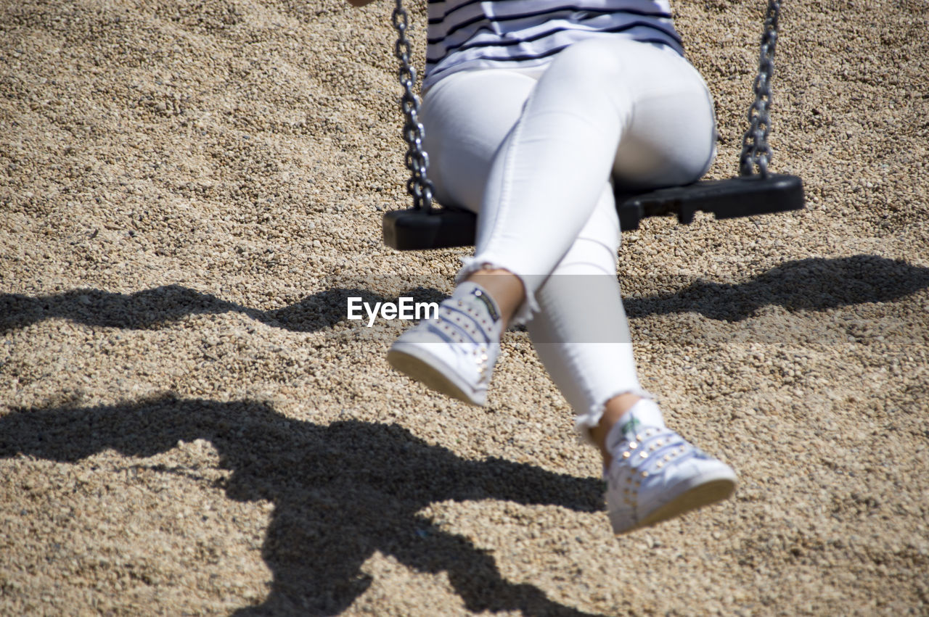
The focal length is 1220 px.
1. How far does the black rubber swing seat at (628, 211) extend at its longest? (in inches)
Approx. 18.1 in.
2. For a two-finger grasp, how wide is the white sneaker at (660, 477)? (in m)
Approx. 0.091 m.
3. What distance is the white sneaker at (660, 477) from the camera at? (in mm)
Approx. 1152 mm.
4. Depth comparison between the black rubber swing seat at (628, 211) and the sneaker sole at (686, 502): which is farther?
The black rubber swing seat.
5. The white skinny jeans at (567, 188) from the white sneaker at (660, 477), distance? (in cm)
Approx. 29.8 cm.
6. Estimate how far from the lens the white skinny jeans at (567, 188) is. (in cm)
Approx. 121.2 cm.
